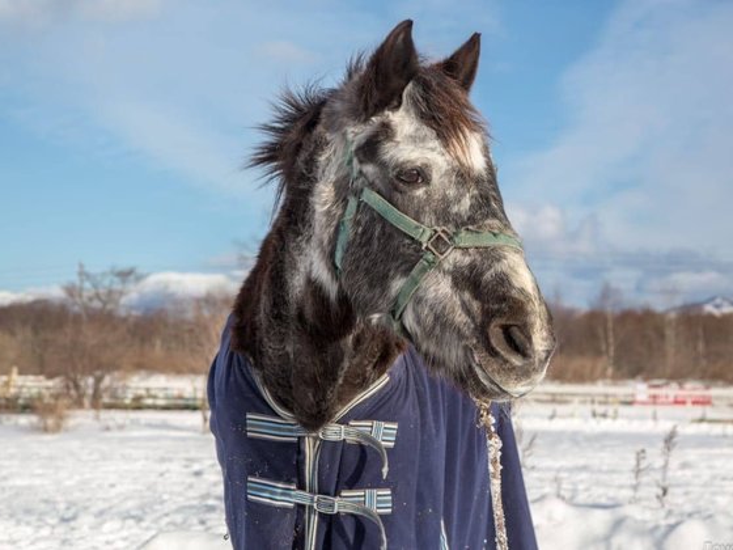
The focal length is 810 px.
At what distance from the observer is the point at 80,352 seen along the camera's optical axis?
24322mm

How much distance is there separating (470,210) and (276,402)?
106cm

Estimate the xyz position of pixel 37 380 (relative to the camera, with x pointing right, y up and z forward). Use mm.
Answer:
(-11825, -3785, 28757)

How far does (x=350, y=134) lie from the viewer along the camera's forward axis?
9.62 ft

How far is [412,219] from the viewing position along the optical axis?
8.87ft

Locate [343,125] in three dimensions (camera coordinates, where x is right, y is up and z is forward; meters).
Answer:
(-0.09, 0.56, 3.01)

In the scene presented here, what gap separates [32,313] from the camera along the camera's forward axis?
75848 millimetres

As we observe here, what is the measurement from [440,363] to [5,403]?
76.6 feet

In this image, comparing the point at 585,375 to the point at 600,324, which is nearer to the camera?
the point at 585,375

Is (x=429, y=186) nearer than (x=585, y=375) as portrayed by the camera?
Yes

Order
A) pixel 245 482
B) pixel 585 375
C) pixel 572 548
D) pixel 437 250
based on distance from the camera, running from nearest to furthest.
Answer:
pixel 437 250 → pixel 245 482 → pixel 572 548 → pixel 585 375

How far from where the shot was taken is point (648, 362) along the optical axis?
168 feet

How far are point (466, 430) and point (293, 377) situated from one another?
1028 mm

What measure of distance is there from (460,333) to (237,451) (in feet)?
3.59

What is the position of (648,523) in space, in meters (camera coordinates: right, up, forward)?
(2.37, -2.08, 6.82)

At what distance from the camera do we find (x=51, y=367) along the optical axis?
84.0ft

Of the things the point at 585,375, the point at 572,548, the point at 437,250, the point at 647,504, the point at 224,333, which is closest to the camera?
the point at 437,250

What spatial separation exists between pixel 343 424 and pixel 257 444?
1.14 ft

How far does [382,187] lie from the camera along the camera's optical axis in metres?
2.80

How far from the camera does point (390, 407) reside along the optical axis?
311 centimetres

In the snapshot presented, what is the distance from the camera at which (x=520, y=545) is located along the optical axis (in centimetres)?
421

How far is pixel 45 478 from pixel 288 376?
417 inches

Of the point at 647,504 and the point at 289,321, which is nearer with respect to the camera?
the point at 289,321
